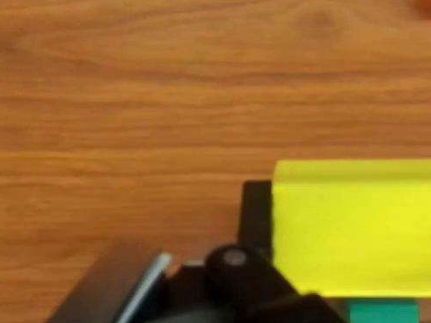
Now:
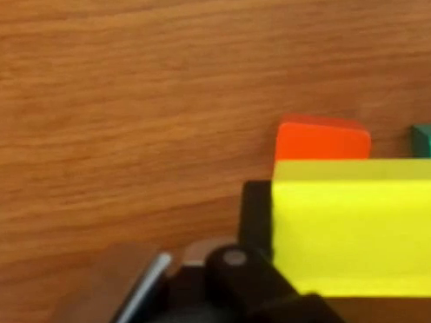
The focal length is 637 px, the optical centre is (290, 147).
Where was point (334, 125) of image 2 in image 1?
hidden
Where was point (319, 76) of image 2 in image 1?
hidden
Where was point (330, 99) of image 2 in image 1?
hidden
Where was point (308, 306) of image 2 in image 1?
on the gripper
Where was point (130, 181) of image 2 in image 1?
hidden
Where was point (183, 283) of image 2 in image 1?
on the gripper
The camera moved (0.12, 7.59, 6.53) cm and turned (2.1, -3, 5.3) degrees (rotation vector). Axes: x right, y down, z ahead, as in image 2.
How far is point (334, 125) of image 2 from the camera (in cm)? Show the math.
Same point in image 1: hidden, so can't triangulate
Depth ~ 21.8 cm
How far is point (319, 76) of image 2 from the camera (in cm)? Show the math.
Same point in image 1: hidden, so can't triangulate
Depth ~ 22.2 cm
